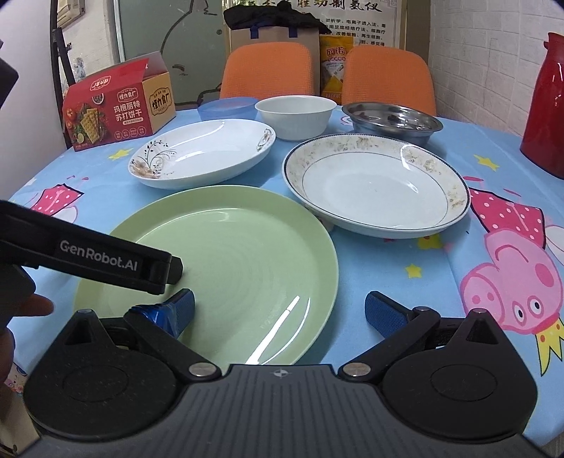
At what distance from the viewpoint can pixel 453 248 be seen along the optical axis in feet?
0.583

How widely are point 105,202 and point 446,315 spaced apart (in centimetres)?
34.7

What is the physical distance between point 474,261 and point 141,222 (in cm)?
27.4

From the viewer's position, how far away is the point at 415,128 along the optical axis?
0.323 meters

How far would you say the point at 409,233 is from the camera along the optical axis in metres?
0.160

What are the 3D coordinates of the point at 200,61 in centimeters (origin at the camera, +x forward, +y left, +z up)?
(127.7, 48.2, 99.3)

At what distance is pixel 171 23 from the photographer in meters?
1.111

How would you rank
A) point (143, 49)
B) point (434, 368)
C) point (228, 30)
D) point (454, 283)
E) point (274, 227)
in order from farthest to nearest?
point (143, 49)
point (228, 30)
point (274, 227)
point (454, 283)
point (434, 368)

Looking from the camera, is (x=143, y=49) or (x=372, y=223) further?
(x=143, y=49)

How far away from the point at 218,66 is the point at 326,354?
1596mm

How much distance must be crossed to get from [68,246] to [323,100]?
382mm

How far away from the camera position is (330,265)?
156mm

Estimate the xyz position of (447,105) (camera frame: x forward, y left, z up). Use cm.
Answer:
(90.7, -73.6, 54.8)

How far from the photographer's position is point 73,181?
1.041ft

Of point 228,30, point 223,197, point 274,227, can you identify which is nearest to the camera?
point 274,227

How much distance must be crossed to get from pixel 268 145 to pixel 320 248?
0.167m

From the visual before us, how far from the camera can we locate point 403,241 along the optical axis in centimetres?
19.1

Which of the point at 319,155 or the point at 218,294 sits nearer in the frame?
the point at 218,294

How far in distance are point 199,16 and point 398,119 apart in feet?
4.716

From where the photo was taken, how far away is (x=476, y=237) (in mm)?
182

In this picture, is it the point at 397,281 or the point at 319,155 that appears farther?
the point at 319,155

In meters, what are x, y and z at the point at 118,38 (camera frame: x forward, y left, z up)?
(1.149, 1.091, 1.277)

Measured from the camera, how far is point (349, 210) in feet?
0.728
